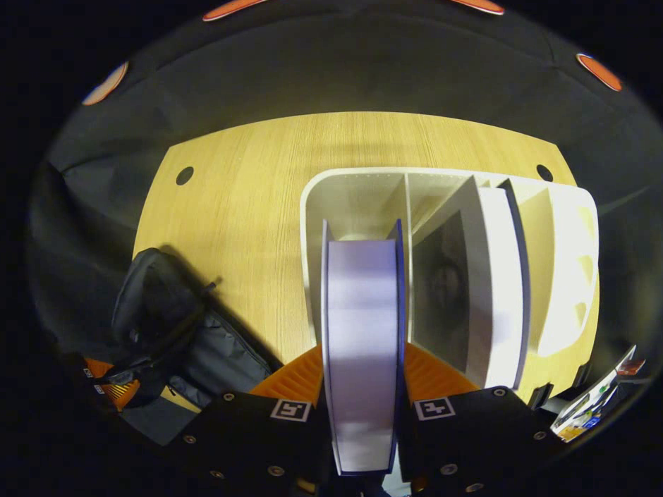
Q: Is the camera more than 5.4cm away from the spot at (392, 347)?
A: Yes
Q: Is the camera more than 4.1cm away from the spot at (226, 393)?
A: Yes
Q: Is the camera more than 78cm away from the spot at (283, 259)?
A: No
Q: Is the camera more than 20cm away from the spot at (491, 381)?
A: No
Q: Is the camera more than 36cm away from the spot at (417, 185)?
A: No
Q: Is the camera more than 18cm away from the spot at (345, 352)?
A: No
